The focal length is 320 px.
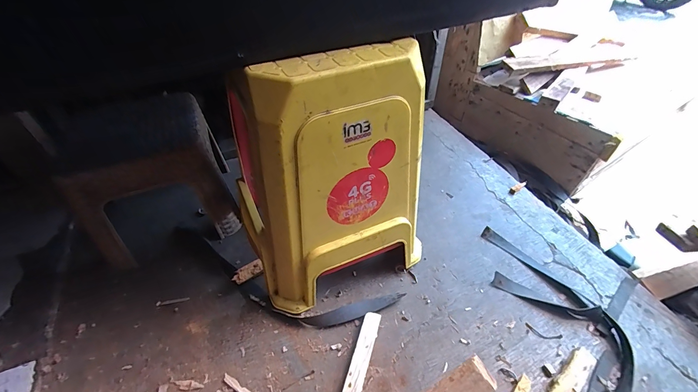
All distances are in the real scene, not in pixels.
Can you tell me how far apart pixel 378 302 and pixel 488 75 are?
100.3cm

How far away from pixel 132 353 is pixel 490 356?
694mm

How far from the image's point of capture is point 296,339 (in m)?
0.631

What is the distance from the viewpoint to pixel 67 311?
26.25 inches

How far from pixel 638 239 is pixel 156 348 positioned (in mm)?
1273

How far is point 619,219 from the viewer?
1.026 m

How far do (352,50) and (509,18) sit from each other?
0.988 meters

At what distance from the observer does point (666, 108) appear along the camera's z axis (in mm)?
1200

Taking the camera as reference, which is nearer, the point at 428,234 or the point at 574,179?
the point at 428,234

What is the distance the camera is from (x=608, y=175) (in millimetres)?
1170

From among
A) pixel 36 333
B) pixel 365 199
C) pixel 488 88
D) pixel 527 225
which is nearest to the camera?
pixel 365 199

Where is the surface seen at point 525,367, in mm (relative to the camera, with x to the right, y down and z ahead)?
(329, 322, 598)

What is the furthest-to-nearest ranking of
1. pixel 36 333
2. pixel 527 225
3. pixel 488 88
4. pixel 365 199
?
pixel 488 88
pixel 527 225
pixel 36 333
pixel 365 199

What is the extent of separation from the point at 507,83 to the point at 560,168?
1.146ft

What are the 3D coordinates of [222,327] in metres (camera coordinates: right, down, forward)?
(-0.260, 0.269, 0.644)

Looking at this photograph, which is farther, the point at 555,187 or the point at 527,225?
the point at 555,187

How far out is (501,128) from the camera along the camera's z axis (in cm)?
118.2

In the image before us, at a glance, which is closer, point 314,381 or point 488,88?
point 314,381

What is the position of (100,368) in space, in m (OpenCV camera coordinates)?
(-0.471, 0.327, 0.593)

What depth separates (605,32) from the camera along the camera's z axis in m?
1.311

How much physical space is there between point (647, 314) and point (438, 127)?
29.35 inches

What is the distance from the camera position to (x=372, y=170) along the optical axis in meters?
0.530

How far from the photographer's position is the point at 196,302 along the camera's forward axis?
683 millimetres
